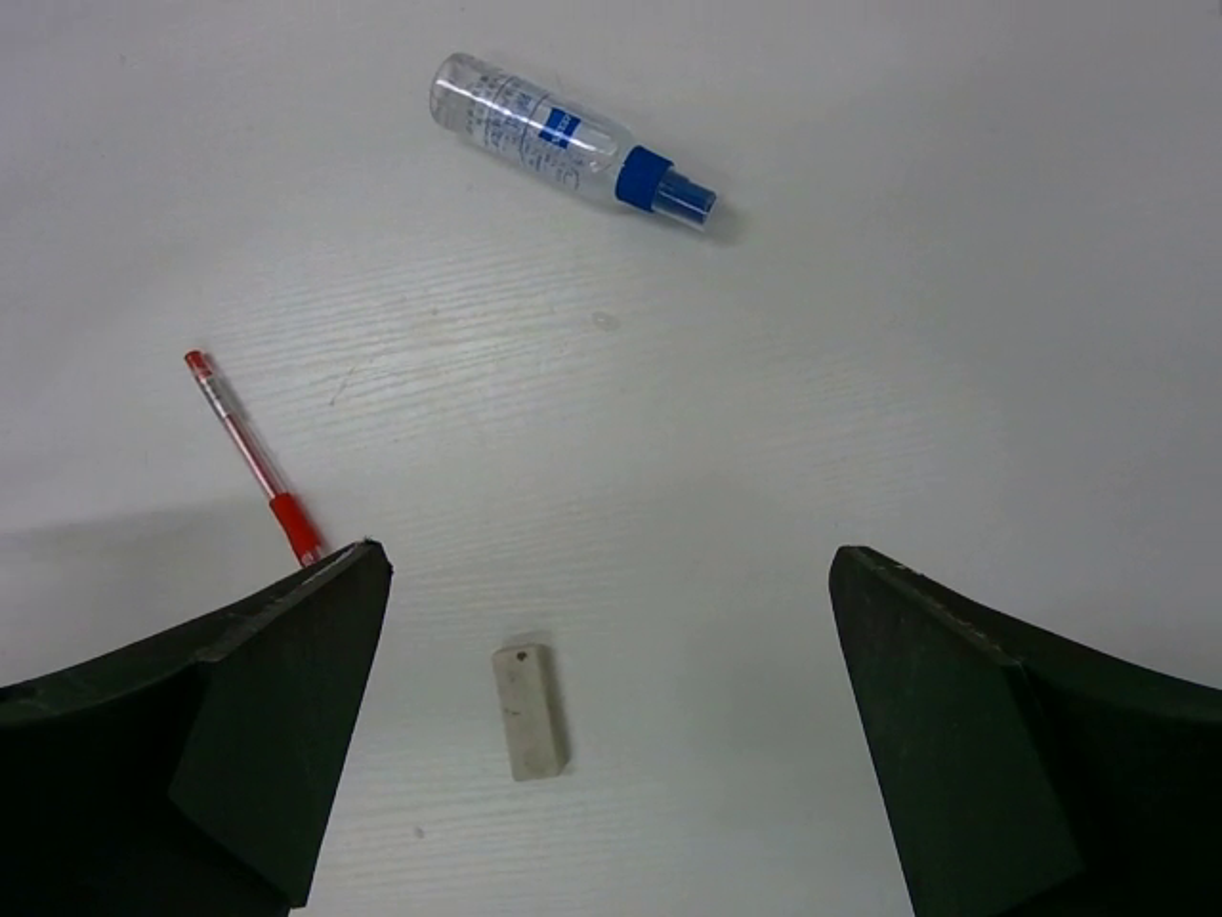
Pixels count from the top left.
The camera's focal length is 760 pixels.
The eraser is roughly 0.025 m across.
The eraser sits 0.309 m from the camera.
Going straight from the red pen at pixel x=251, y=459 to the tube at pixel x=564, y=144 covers 0.198 m.
